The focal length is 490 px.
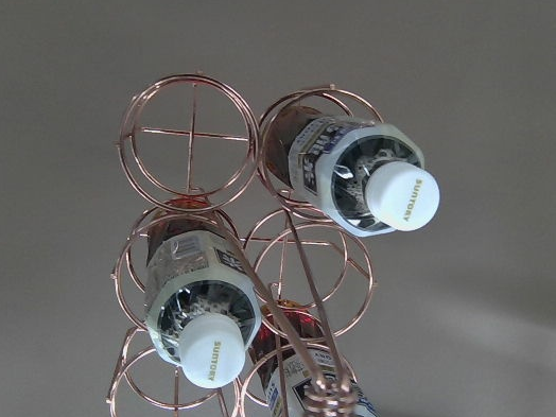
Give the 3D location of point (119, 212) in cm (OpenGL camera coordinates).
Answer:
(-20.0, -0.5, -62.5)

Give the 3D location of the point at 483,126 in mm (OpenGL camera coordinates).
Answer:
(262, 104, -630)

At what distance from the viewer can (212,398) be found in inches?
25.56

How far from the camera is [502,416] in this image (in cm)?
65.9

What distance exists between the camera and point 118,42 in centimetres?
61.1

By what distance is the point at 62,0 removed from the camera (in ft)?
1.986

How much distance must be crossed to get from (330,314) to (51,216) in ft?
1.236

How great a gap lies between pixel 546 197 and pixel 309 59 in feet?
1.165

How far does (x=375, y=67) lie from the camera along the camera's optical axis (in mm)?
621

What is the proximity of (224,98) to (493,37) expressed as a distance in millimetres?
348

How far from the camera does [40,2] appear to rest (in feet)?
1.984

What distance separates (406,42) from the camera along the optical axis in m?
0.620

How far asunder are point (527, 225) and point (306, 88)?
33.8 centimetres

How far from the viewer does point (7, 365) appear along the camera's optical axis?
0.634m

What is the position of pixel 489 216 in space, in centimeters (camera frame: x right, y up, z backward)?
(27.4, -1.1, -63.9)

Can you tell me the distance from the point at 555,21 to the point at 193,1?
1.493 ft

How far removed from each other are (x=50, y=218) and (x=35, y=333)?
0.151 metres

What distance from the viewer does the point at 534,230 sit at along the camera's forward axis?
2.106 ft
